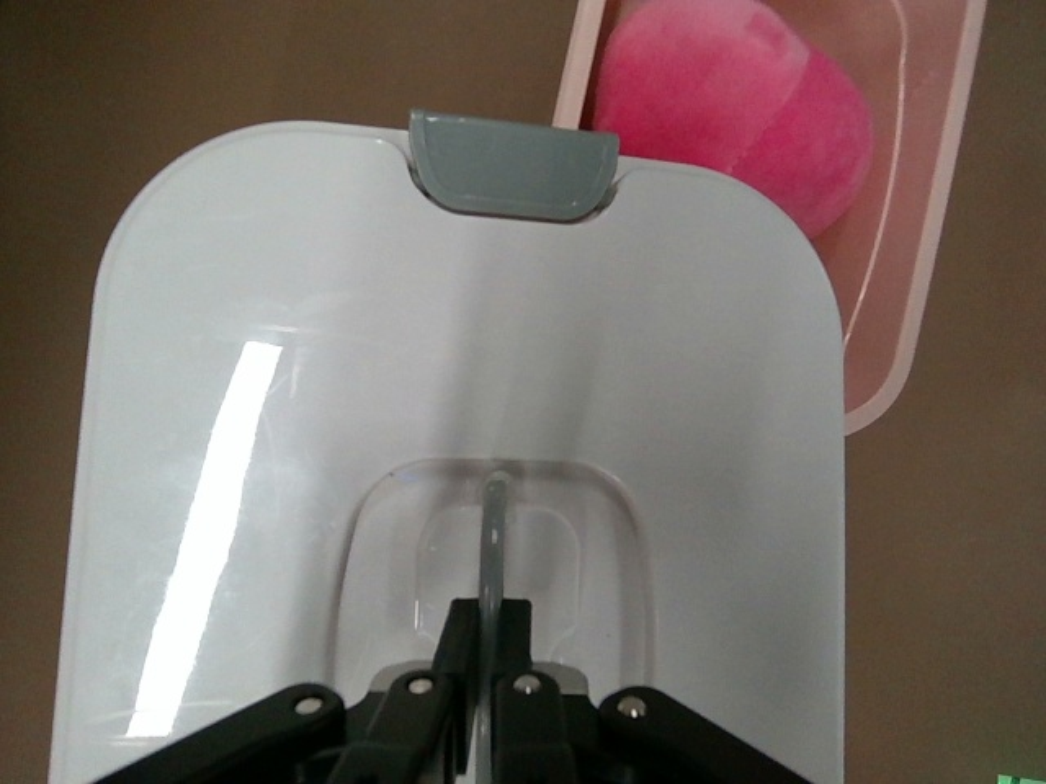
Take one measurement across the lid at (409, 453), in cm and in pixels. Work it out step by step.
Actual span ≈ 22.1 cm
Opposite edges: (79, 453), (842, 453)
Apparent span = 842 - 79 = 763 px
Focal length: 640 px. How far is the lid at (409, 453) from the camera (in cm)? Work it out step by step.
Depth = focal length × actual span / apparent span = 640 × 22.1 / 763 = 18.5 cm
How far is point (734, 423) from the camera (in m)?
0.196
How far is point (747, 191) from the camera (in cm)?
19.9
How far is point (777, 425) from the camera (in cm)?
19.8
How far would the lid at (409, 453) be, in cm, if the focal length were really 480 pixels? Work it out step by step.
Depth = focal length × actual span / apparent span = 480 × 22.1 / 763 = 13.9 cm
